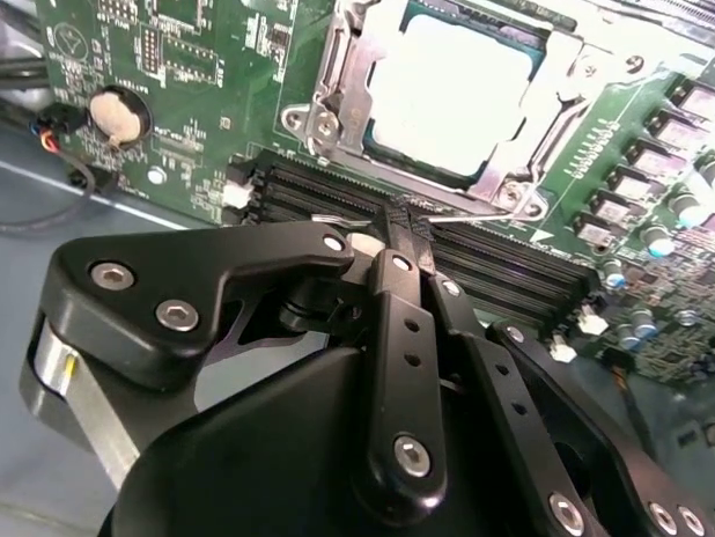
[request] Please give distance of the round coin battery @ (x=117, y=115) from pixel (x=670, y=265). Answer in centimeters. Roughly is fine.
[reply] 22cm
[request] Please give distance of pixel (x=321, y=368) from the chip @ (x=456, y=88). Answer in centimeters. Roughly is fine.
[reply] 10cm
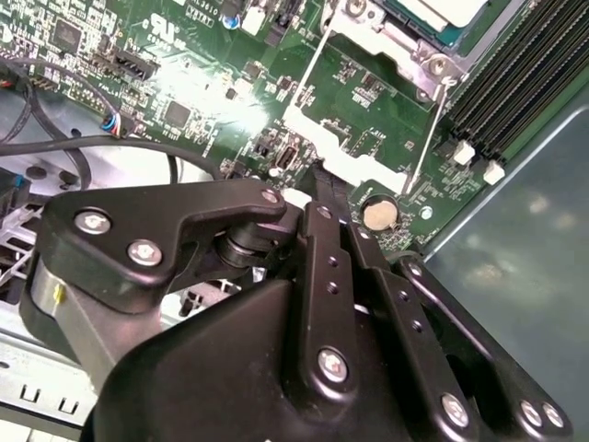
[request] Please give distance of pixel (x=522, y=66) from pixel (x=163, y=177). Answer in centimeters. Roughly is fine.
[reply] 20cm
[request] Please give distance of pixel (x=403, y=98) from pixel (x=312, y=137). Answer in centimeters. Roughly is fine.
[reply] 7cm
